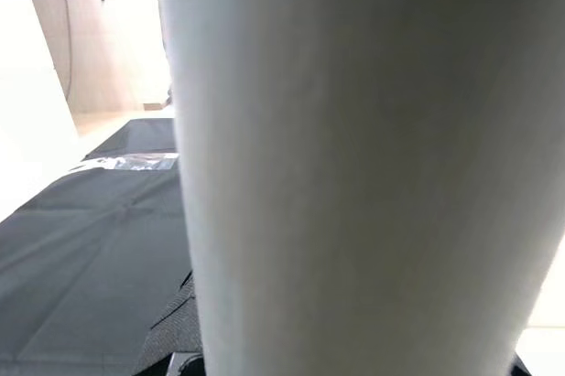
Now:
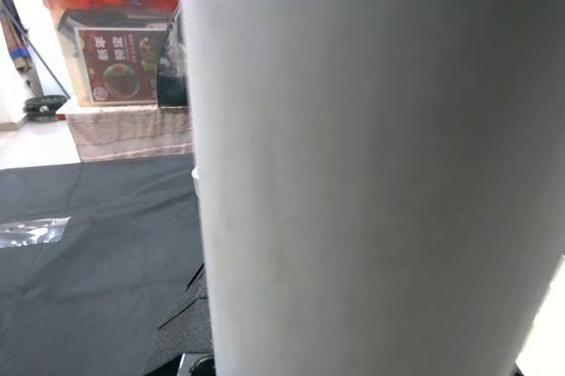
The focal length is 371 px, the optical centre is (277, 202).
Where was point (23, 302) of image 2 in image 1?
[132, 208]
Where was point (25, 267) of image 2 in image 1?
[139, 184]
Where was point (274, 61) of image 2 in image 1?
out of view
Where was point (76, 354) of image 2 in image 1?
[163, 250]
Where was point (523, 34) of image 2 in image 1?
out of view
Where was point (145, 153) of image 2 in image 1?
hidden
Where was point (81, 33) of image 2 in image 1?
hidden
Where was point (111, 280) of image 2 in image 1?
hidden
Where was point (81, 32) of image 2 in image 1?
hidden
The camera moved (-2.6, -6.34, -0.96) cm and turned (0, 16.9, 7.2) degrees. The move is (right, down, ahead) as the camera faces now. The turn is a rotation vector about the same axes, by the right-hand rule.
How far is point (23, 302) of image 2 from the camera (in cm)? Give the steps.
In image 1: (132, 208)
Lens distortion: small
Without the rotation = (132, 208) rotated by (0, -16.9, -7.2) degrees = (-13, 238)
Parallax in y = 238 − 302 = -64 px
Pixels from centre = 238 − 202 = 36 px
Depth = (focal length × move down − pixels from centre × move ahead) / parallax = (371 × (-6.34) − 36 × (-0.96)) / (-64) = (-2352.14 − (-34.56)) / (-64) = -2317.58 / (-64) = 36.2 cm
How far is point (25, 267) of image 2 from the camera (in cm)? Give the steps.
In image 1: (139, 184)
Lens distortion: small
Without the rotation = (139, 184) rotated by (0, -16.9, -7.2) degrees = (-7, 209)
Parallax in y = 209 − 267 = -58 px
Pixels from centre = 209 − 202 = 7 px
Depth = (focal length × move down − pixels from centre × move ahead) / parallax = (371 × (-6.34) − 7 × (-0.96)) / (-58) = (-2352.14 − (-6.72)) / (-58) = -2345.42 / (-58) = 40.4 cm
